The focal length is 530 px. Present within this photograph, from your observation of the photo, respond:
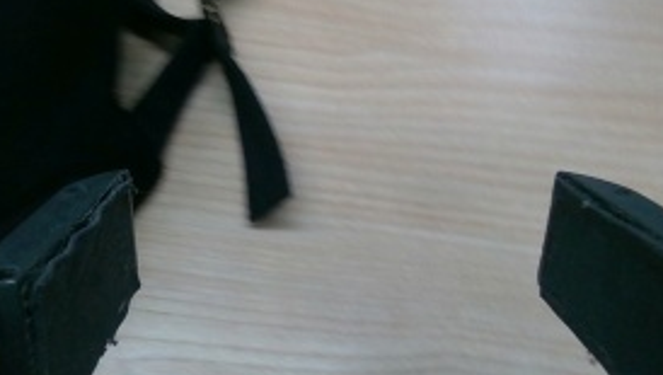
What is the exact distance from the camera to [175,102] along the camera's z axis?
0.590ft

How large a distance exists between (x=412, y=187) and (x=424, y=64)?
59mm

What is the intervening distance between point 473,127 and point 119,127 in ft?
0.395

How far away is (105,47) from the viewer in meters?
0.148

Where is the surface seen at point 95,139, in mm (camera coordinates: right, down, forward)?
(-66, -14, 143)

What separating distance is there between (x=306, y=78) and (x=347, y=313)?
92 mm

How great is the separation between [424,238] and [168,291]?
0.078 m

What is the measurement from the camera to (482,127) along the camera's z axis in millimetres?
192

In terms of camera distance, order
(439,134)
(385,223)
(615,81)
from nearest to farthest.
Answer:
(385,223), (439,134), (615,81)

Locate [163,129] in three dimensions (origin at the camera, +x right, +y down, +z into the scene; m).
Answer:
(-0.058, -0.020, 0.175)

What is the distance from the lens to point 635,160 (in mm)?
190

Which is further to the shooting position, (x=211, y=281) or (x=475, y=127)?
(x=475, y=127)

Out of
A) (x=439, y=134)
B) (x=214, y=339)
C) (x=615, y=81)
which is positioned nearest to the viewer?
(x=214, y=339)

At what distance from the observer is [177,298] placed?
147 millimetres

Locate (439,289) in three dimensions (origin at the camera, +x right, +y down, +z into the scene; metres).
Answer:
(0.031, 0.029, 0.156)

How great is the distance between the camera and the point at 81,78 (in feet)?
0.461

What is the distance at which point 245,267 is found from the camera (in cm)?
15.4

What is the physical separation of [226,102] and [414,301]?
0.094 metres

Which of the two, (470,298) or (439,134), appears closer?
(470,298)

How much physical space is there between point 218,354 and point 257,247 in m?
0.033

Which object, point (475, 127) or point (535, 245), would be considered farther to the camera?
point (475, 127)

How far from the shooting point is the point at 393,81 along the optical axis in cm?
20.1

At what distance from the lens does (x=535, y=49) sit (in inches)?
8.55
